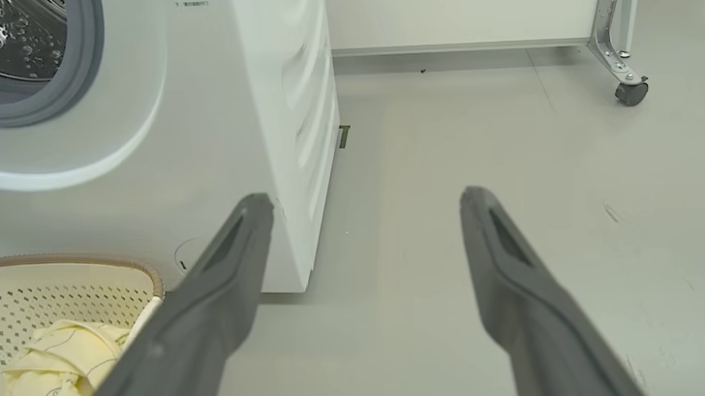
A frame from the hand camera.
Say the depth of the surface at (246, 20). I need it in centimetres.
The camera is 40.8 cm from the surface at (246, 20).
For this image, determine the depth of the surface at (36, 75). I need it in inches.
20.3 in.
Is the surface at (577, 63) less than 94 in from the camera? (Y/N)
Y
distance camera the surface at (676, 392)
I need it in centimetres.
Roughly 52.7 cm.
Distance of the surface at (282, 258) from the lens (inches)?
That's 23.4 in.
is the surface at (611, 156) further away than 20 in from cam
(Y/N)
Y
